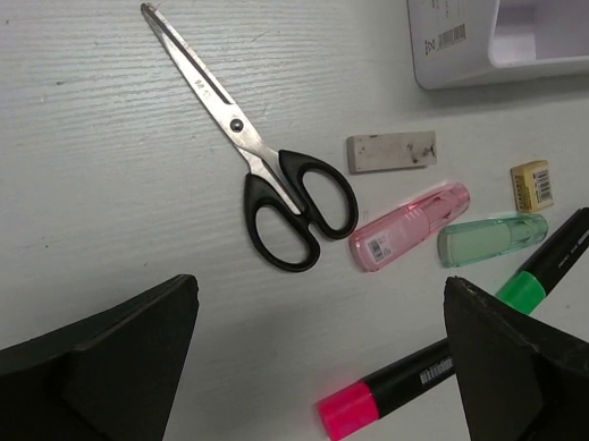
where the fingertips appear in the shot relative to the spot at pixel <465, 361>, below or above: above
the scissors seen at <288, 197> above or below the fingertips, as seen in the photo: above
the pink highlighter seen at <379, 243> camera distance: 263 mm
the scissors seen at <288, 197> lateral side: left
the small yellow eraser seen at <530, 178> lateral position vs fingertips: right: 136 mm
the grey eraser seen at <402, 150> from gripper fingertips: 140 mm
